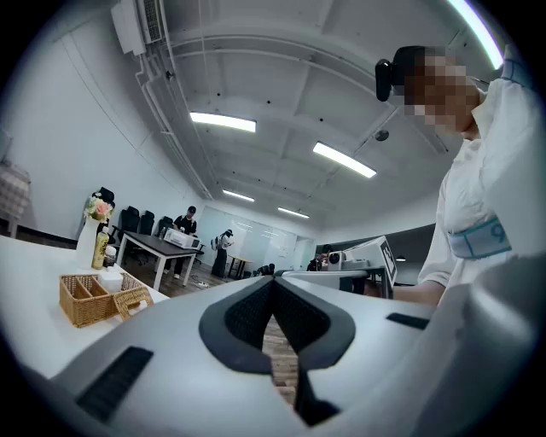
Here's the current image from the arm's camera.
Q1. distance from camera to the spot at pixel x=236, y=270 (feet)? Roughly is fine.
A1. 15

Q2. distance from camera to the spot at pixel x=200, y=183 (feet)? Roughly is fine.
A2. 13

Q3. distance from camera to the spot at pixel x=320, y=170 (feet)? Roughly is fine.
A3. 11

Q4. distance from camera to the spot at pixel x=177, y=167 (feet)? Roughly is fine.
A4. 10

Q5. distance from camera to the spot at pixel x=171, y=172 (feet)? Roughly is fine.
A5. 10

Q6. distance from camera to the spot at pixel x=247, y=212 (feet)? Roughly is fine.
A6. 18

Q7. Guess how far the spot at pixel x=155, y=242 is from the lens. (Unit: feet) Roughly is fine.
A7. 5

Q8. How far do you reckon the spot at pixel x=247, y=212 is from the spot at pixel x=236, y=270 (feet)? Roughly is fine.
A8. 8

